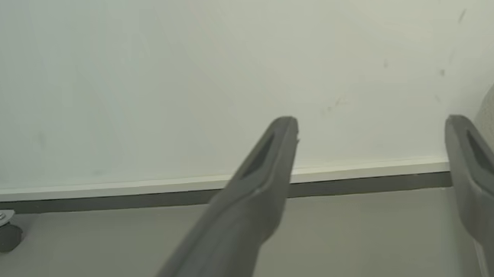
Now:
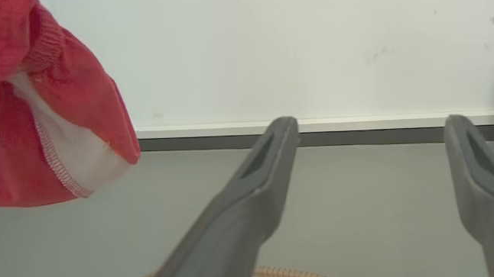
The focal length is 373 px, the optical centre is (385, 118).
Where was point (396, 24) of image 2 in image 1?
[346, 78]
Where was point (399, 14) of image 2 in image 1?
[349, 68]
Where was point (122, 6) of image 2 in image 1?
[61, 62]
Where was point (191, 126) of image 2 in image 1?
[136, 182]
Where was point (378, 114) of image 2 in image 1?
[332, 165]
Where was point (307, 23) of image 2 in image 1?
[256, 78]
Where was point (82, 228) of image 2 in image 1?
out of view
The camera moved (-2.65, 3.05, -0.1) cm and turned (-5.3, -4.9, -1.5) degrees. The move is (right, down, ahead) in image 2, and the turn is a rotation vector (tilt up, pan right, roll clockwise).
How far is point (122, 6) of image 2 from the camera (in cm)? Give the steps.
Match in image 1: (61, 62)
Lens distortion: too large to triangulate
Depth by eye ≈ 63.3 cm
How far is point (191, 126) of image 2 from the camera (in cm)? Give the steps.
Match in image 1: (136, 182)
Lens distortion: too large to triangulate
Depth by eye ≈ 79.1 cm
